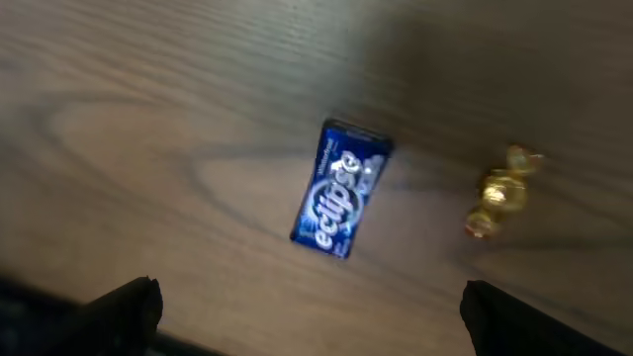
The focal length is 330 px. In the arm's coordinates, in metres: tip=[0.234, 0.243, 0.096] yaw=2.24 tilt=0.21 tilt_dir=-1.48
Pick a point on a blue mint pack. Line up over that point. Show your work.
Blue mint pack: at (340, 202)
Spot straight below the gripper: (348, 172)
Error right in the picture ≈ -0.003 m
Error up in the picture ≈ -0.020 m
Picture right, in the arm's axes = (cos(yaw), sin(yaw)) = (cos(2.24), sin(2.24)) = (-0.620, 0.784)
Picture up, in the arm's axes = (-sin(yaw), cos(yaw)) = (-0.784, -0.620)
Move = error right · picture right + error up · picture up = -0.003 · (-0.620, 0.784) + (-0.020) · (-0.784, -0.620) = (0.018, 0.010) m
Target = tip + move = (0.234, 0.243) + (0.018, 0.010) = (0.252, 0.253) m
Length of the move = √(0.018² + 0.010²) = 0.021 m
Lined up before moving (within 0.02 m)? 0.021 ≥ 0.02, so no
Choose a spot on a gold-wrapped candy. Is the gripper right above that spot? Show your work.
Gold-wrapped candy: at (502, 191)
Spot straight below the gripper: (348, 172)
Error right in the picture ≈ 0.084 m
Error up in the picture ≈ -0.003 m
Picture right, in the arm's axes = (cos(yaw), sin(yaw)) = (cos(2.24), sin(2.24)) = (-0.620, 0.784)
Picture up, in the arm's axes = (-sin(yaw), cos(yaw)) = (-0.784, -0.620)
Move = error right · picture right + error up · picture up = 0.084 · (-0.620, 0.784) + (-0.003) · (-0.784, -0.620) = (-0.050, 0.068) m
Target = tip + move = (0.234, 0.243) + (-0.050, 0.068) = (0.184, 0.311) m
Length of the move = √((-0.050)² + 0.068²) = 0.084 m
Lined up (within 0.02 m)? 0.084 ≥ 0.02, so no
